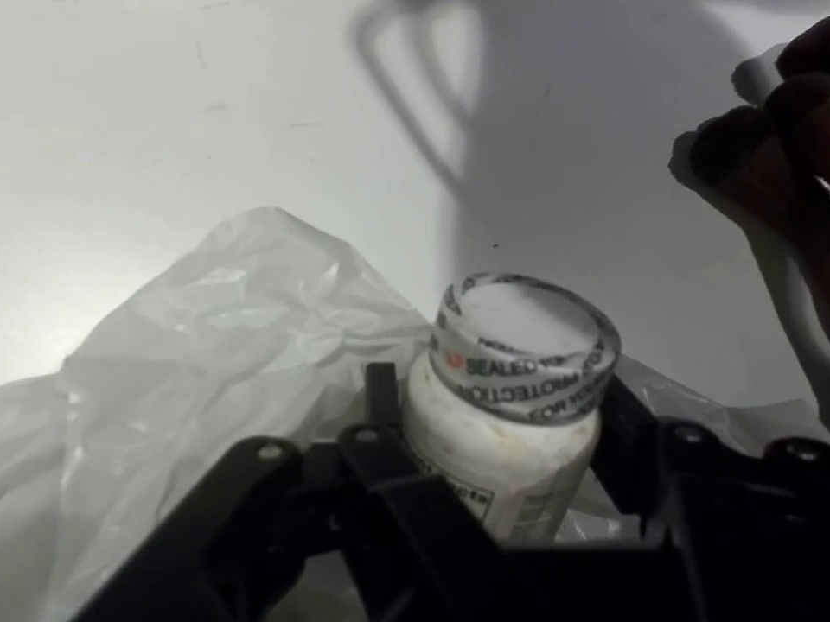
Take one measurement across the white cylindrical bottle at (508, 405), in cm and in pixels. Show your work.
Actual span: about 4.3 cm
Edges: (413, 366), (596, 442)
Apparent span = sqrt((596 - 413)^2 + (442 - 366)^2) = 198 px
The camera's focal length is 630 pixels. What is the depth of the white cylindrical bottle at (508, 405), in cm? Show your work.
Distance = focal length * actual span / apparent span = 630 * 4.3 / 198 = 13.7 cm
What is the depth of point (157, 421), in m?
0.200
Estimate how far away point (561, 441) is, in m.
0.133
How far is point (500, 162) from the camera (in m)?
0.260
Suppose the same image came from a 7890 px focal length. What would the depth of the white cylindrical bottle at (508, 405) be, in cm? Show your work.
Distance = focal length * actual span / apparent span = 7890 * 4.3 / 198 = 171.3 cm
